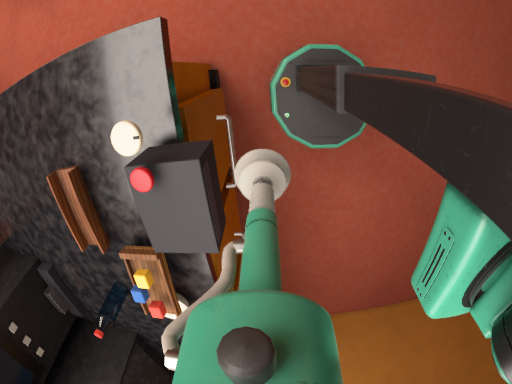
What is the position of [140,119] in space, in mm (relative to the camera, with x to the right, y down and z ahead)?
(-264, -166, 489)

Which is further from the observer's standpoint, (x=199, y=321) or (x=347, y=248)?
(x=347, y=248)

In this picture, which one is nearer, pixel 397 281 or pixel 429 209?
pixel 429 209

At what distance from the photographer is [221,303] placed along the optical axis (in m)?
0.06

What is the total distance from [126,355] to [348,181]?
1.71m

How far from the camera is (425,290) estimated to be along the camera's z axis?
0.23m

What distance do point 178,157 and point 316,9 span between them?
125.8 centimetres

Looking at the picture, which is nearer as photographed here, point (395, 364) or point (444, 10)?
point (444, 10)

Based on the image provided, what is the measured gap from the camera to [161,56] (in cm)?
42.1

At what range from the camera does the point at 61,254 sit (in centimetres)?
74.5

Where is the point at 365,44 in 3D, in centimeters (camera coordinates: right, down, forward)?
(65.0, -87.6, 113.7)

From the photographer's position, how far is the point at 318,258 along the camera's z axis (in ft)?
6.38

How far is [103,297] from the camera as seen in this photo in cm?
86.2

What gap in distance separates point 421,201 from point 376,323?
4.861 ft

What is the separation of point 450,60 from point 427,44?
9.17 inches

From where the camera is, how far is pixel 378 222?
1.75 meters

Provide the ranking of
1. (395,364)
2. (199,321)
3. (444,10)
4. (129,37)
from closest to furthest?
(199,321) < (129,37) < (444,10) < (395,364)

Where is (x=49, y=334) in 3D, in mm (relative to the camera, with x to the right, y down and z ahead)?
(-1019, 703, 720)

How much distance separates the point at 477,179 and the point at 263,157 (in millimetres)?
184

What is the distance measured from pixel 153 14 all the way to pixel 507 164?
163.7 centimetres

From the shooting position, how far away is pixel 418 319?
80.98 inches

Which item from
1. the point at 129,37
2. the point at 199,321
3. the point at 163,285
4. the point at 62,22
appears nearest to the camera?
the point at 199,321

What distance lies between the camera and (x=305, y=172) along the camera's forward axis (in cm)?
156.4
